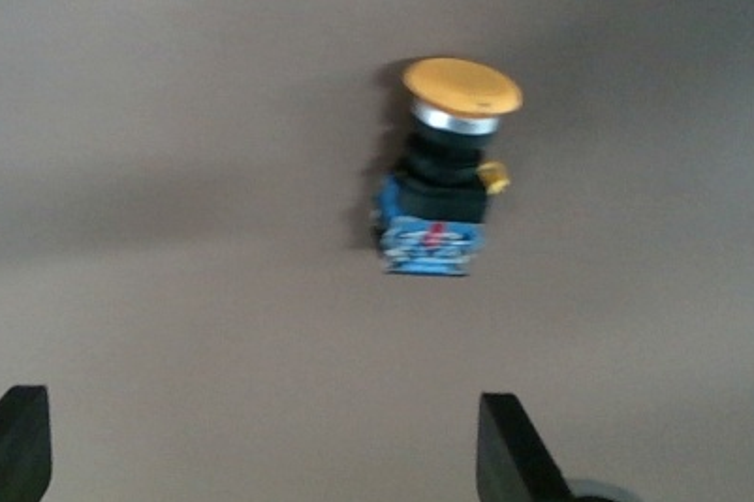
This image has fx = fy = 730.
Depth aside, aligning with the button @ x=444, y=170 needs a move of 2.2 inches to the right and 1.9 inches up.
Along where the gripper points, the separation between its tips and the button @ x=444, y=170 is 3.7 inches.
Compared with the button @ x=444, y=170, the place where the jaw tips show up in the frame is lower.
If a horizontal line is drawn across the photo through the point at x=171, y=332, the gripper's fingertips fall below it.
